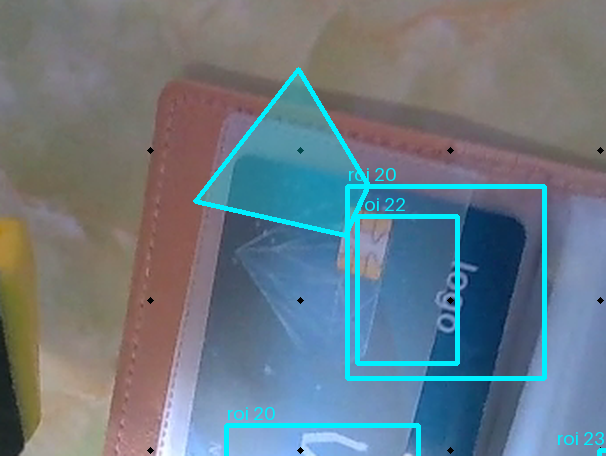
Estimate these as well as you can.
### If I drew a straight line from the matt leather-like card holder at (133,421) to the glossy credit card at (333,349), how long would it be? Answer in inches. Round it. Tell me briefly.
It comes to 2 in.

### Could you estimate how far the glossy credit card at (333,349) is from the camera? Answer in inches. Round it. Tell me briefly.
I'd estimate 5 in.

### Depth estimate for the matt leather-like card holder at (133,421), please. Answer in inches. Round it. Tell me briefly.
That's 6 in.

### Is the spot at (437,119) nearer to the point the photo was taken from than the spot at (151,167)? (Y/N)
Y

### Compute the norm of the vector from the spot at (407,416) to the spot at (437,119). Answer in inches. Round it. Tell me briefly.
Around 2 in.

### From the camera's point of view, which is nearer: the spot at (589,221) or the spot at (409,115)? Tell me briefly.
Should be the spot at (589,221).

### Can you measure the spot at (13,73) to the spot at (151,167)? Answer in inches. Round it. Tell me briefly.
2 in

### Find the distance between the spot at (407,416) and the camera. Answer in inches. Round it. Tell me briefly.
Roughly 5 in from the viewpoint.

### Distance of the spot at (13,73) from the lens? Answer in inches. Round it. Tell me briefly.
It's about 6 in away.

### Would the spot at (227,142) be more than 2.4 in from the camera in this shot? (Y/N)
Y

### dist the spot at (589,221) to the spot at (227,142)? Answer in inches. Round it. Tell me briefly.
approx 3 in

